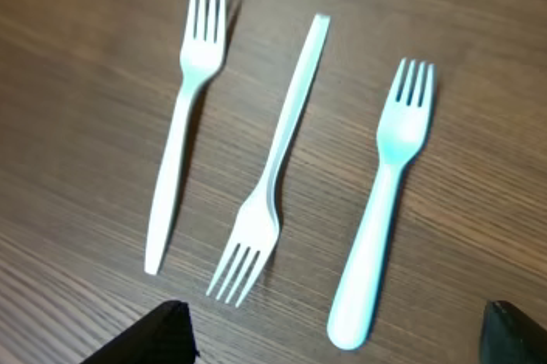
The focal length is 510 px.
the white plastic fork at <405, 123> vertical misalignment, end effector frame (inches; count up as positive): -1.4
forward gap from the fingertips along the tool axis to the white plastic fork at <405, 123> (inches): 7.1
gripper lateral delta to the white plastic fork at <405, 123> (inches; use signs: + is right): 1.4
